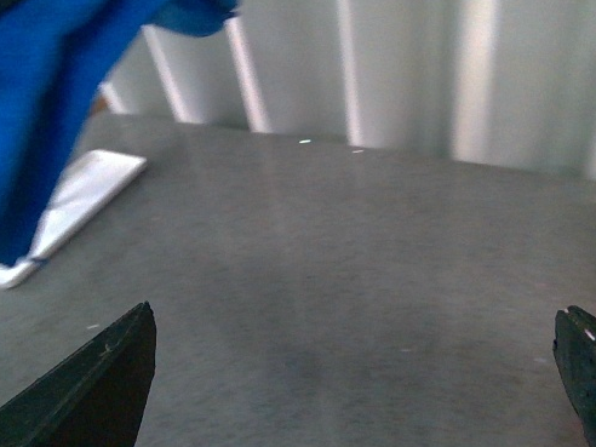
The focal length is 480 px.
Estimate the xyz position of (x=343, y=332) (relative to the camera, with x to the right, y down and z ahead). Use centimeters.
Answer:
(4.2, 10.1, 44.8)

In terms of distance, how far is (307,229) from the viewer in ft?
1.847

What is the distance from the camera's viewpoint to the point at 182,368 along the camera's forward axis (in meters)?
0.445

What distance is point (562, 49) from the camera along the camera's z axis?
1.649ft

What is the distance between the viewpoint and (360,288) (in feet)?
1.587

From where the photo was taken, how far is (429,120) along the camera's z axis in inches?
25.82

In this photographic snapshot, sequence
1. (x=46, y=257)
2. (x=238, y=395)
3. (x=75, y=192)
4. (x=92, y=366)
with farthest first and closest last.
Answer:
1. (x=75, y=192)
2. (x=46, y=257)
3. (x=238, y=395)
4. (x=92, y=366)

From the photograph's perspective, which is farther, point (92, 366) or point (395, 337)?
point (395, 337)

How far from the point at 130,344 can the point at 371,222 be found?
1.581 ft

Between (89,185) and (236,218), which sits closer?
(236,218)

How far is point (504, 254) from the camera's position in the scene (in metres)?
0.489

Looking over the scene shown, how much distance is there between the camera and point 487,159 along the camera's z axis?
0.602m

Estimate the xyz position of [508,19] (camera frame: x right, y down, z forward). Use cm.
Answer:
(21.5, -20.8, 48.1)

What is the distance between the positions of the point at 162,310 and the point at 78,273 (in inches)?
5.30

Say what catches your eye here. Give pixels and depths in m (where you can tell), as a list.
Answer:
- towel (17,74)
- flat white tray (66,212): 0.648 m

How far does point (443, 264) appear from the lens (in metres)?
0.492

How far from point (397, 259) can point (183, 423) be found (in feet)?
0.847

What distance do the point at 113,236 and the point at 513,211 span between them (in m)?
0.479
